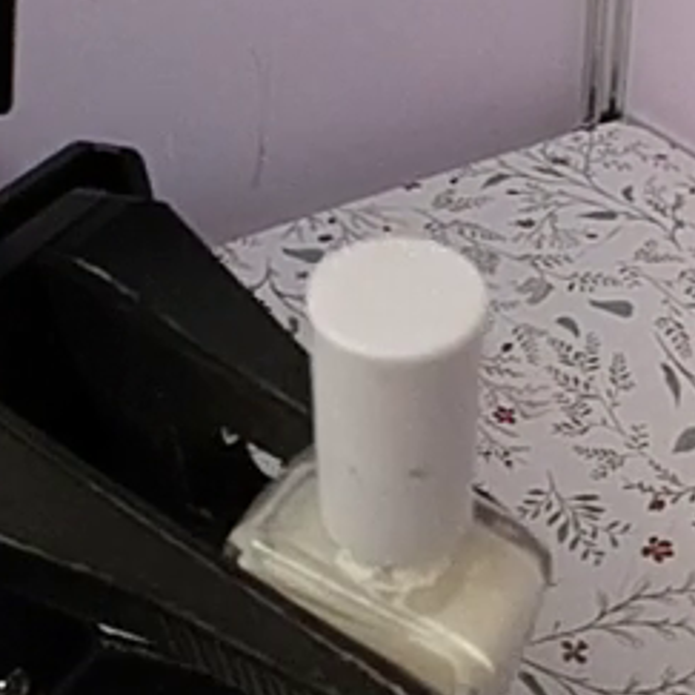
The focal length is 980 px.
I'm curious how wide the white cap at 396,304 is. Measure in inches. 0.6 in
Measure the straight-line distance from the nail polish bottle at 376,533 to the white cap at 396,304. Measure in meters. 0.026 m
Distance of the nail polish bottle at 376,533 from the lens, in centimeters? 9.5 cm
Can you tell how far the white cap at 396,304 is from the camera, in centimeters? 8.2 cm
